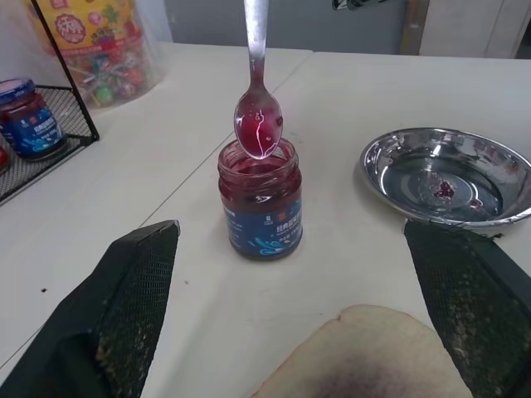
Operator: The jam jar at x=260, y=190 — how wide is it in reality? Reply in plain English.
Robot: The physical width of the jam jar at x=260, y=190 comes out to 5.0 cm.
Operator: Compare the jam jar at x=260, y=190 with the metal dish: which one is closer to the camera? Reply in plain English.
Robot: Between the jam jar at x=260, y=190 and the metal dish, the one more in the foreground is the jam jar.
